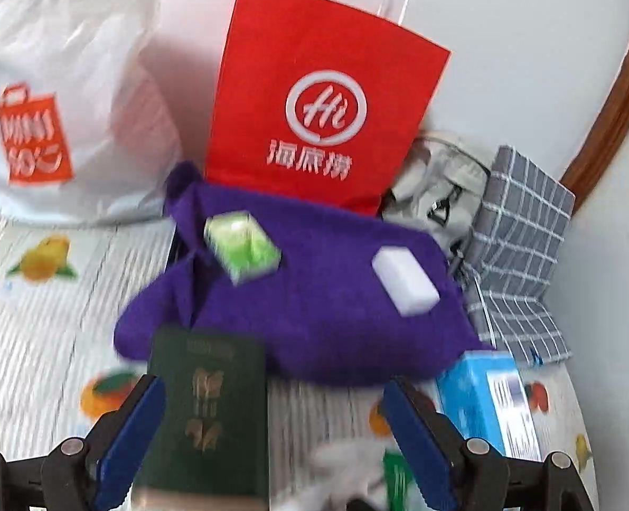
**What's the distance from my viewpoint to the surface at (29,294)?**
approx. 21.8 centimeters

**How much distance separates the camera from the towel at (332,333)?**
approx. 30.9 centimeters

**From the camera's point of view, is the surface at (236,483) or the surface at (146,296) farther away?**
the surface at (146,296)

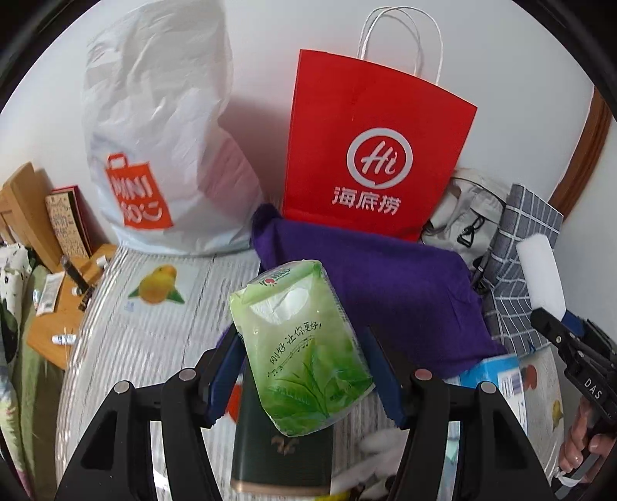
**What's the distance from my viewpoint to the red paper bag at (374,143)?**
approx. 24.5 centimeters

**How much distance separates the camera from the green tissue pack at (301,347)?**
approx. 9.7 centimeters

**From the camera's point of view, is the dark green box at (285,447) or the purple towel at (386,289) farther away?**
the purple towel

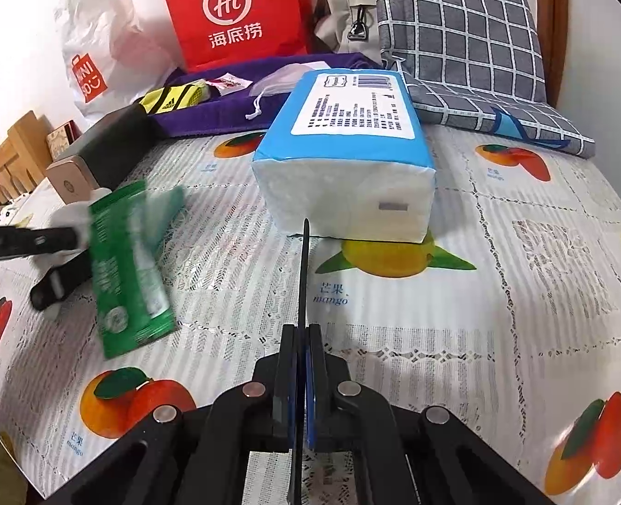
**What's the distance from my viewpoint to the thin black strap at (304,264)?**
approx. 14.2 centimeters

**How much distance separates the camera from the green packet at (128,264)?**
approx. 15.6 centimeters

**From the camera's point of view, is the surface at (286,168) or the surface at (156,230) farther away?**
the surface at (156,230)

